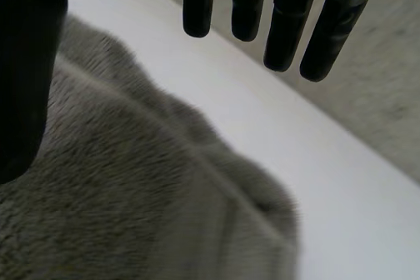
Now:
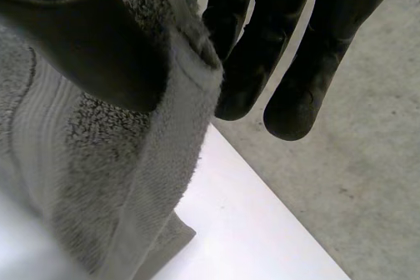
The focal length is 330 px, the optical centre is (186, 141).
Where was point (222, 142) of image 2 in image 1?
[351, 139]
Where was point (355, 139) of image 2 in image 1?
out of view
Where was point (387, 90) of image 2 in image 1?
out of view
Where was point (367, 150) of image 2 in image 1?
out of view
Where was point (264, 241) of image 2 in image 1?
out of view
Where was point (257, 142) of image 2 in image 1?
[400, 134]
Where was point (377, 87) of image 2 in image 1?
out of view
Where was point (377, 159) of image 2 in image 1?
out of view
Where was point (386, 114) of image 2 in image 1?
out of view
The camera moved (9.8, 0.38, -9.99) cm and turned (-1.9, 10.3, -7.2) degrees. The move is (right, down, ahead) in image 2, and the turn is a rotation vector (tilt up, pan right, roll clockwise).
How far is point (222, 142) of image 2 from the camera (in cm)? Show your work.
Match in image 1: (351, 139)
Lens distortion: small
Corrected for the turn = (351, 139) rotated by (1.9, -10.3, 7.2) degrees = (282, 144)
Shift in x = 282 - 222 = 60 px
Pixels from centre = 282 - 186 = 96 px
Depth = (focal length * move right - pixels from centre * move ahead) / shift = (330 * 9.8 - 96 * (-9.99)) / 60 = (3234 - (-959.04)) / 60 = 4193.04 / 60 = 69.9 cm
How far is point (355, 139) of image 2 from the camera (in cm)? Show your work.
Match in image 1: out of view, so can't triangulate
Depth: about 59.3 cm
